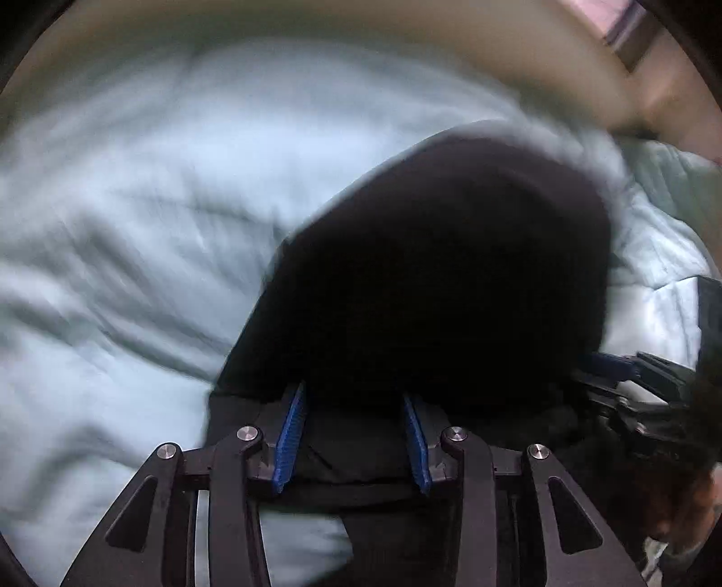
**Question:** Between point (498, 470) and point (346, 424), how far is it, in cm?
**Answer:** 5.8 cm

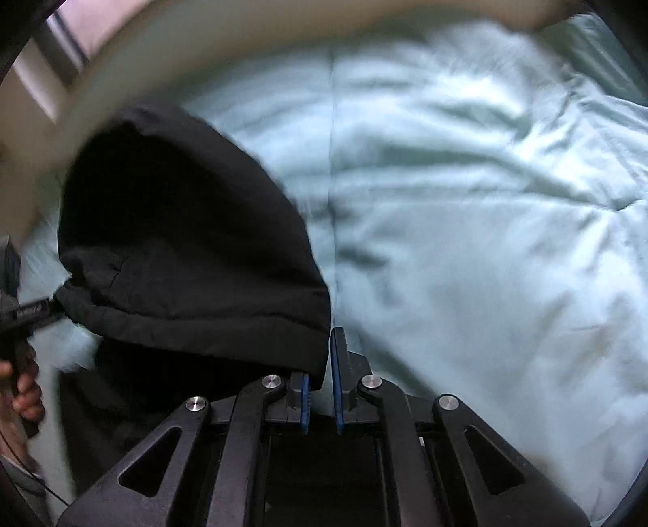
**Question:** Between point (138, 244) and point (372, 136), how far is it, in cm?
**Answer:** 23.5 cm

